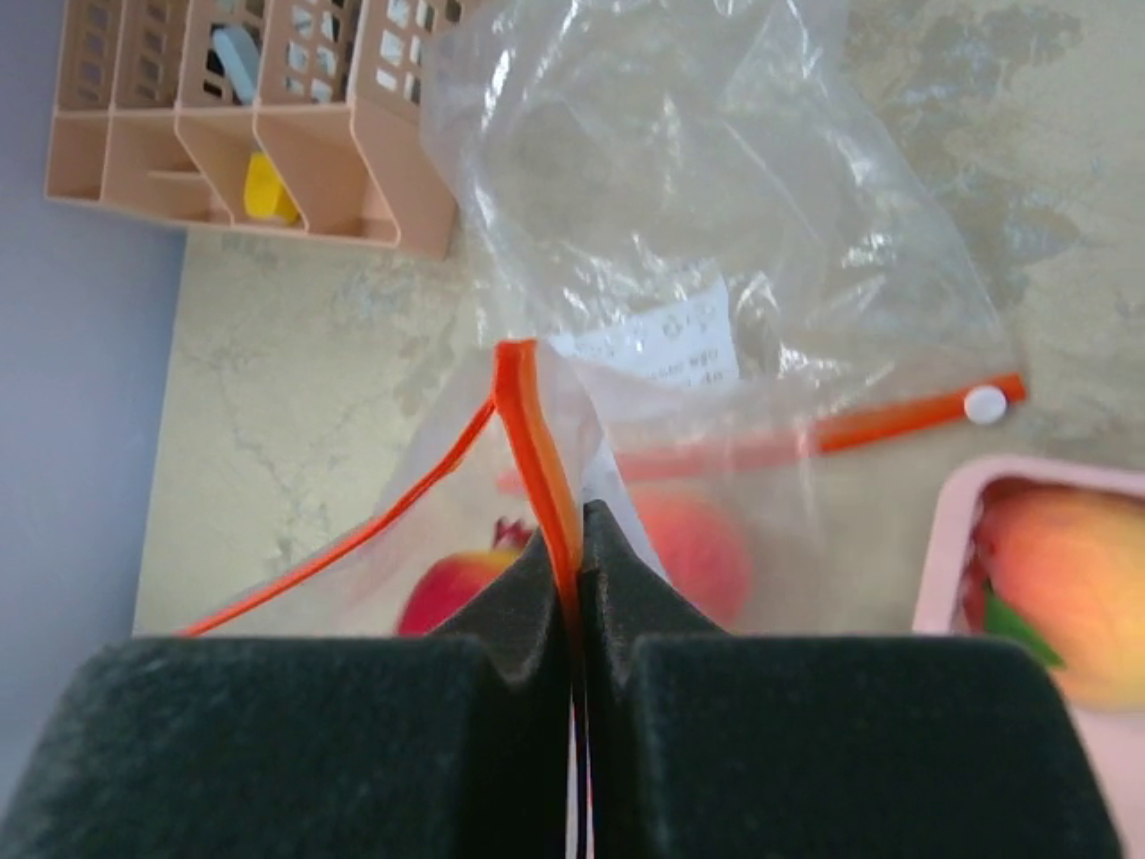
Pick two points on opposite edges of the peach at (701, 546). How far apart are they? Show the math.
True size ~ 7.2 cm
Edges: (673, 490), (737, 619)
Apparent size = sqrt((737 - 673)**2 + (619 - 490)**2) = 144 px
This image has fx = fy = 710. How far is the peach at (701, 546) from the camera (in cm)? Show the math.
Distance = focal length * true size / apparent size = 710 * 7.2 / 144 = 35.5 cm
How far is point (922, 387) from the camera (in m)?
0.312
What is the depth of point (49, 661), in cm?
60.0
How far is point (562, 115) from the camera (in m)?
0.404
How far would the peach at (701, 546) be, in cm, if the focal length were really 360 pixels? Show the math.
Distance = focal length * true size / apparent size = 360 * 7.2 / 144 = 18.0 cm
